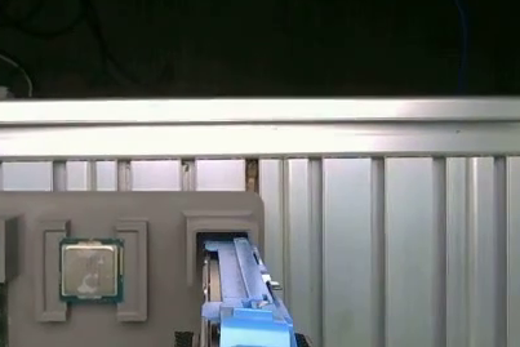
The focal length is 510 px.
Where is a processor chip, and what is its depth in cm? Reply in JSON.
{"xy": [90, 261], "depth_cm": 29.7}
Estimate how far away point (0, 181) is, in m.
0.316
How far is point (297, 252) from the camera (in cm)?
32.2
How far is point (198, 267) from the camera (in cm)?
29.6
